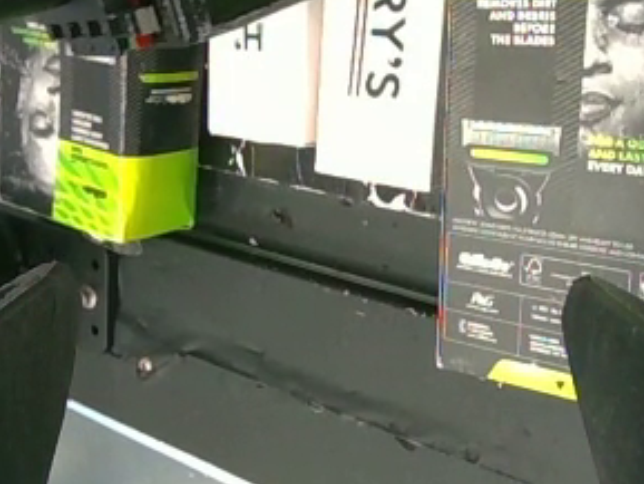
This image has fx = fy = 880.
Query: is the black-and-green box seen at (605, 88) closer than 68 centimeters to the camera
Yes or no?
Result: Yes.
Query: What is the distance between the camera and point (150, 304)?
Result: Depth: 49.3 centimeters.
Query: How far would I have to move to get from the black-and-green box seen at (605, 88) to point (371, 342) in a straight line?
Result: Close to 17.9 centimeters.
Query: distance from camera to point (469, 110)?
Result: It's roughly 30.3 centimeters from the lens.
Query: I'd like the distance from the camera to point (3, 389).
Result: Looks like 11.7 centimeters.
